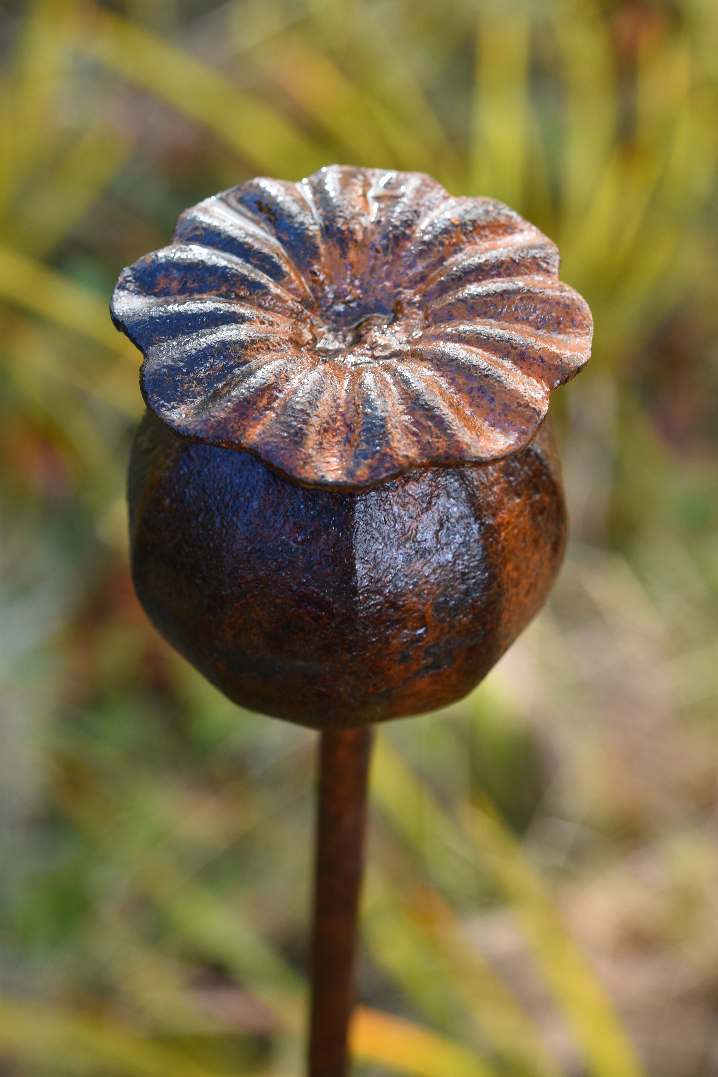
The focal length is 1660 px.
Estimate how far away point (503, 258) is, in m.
0.228
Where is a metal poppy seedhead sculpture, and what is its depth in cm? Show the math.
Position in the image: (349, 437)
Endpoints: (327, 726), (366, 170)
Apparent span = √((366 − 327)² + (726 − 170)²) = 557 px
True span ≈ 7.5 cm
Distance from the camera = focal length × true span / apparent span = 1660 × 7.5 / 557 = 22.4 cm
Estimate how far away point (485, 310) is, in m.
0.223
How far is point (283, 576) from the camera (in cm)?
22.0
